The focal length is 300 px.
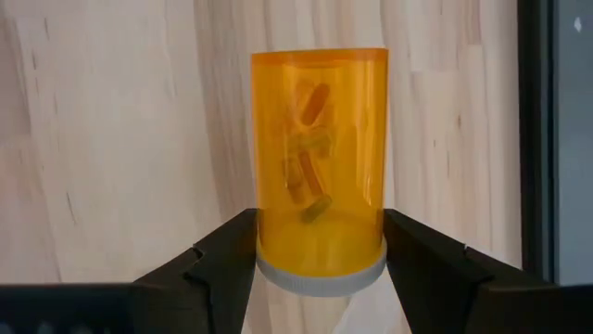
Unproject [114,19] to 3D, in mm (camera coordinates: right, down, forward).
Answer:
(-120, -99, 198)

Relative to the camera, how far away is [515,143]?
0.275m

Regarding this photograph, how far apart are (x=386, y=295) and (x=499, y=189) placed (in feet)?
0.472

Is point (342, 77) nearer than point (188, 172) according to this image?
Yes

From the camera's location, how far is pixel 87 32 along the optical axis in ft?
0.640

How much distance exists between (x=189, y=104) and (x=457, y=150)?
22.5cm

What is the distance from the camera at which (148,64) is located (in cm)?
20.4

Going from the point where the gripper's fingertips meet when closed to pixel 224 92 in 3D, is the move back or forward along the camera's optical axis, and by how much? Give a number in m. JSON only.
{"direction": "forward", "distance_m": 0.107}

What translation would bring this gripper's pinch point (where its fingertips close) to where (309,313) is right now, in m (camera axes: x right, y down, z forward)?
(0.001, 0.101, 0.136)

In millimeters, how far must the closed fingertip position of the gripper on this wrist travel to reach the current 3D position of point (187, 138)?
142

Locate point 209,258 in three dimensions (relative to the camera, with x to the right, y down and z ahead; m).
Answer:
(-0.019, 0.020, 0.067)

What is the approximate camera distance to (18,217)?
0.642 feet

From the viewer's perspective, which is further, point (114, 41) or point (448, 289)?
point (114, 41)

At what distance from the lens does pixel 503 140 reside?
27.1 centimetres

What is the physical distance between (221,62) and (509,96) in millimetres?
253

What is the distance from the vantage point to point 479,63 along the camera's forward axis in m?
0.259

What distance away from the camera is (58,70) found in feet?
0.635

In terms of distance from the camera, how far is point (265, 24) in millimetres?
218

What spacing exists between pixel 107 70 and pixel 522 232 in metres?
0.377

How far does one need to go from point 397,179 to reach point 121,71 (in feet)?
0.733

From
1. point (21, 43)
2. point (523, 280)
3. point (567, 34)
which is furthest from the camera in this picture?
point (567, 34)

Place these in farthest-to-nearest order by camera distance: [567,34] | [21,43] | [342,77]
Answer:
[567,34], [21,43], [342,77]

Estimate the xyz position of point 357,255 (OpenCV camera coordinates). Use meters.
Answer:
(0.019, 0.026, 0.089)

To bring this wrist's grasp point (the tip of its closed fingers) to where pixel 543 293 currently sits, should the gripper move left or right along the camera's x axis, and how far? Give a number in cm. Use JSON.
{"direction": "right", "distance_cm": 2.7}

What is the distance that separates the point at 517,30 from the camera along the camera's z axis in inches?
10.37

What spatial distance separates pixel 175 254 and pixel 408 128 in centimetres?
20.9

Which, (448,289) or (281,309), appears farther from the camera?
(281,309)
